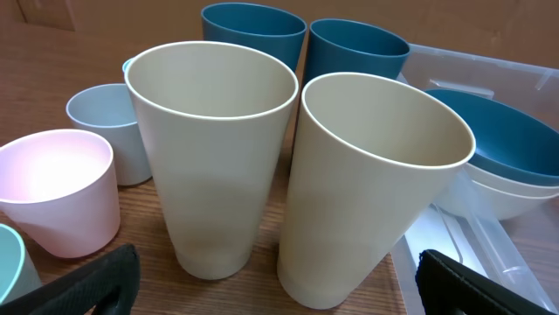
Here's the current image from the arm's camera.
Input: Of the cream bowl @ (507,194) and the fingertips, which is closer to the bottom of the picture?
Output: the fingertips
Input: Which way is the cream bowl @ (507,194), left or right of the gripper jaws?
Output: right
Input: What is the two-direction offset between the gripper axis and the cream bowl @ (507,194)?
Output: right: 21.2 cm; down: 7.4 cm
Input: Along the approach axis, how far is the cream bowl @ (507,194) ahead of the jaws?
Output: roughly 15.0 cm
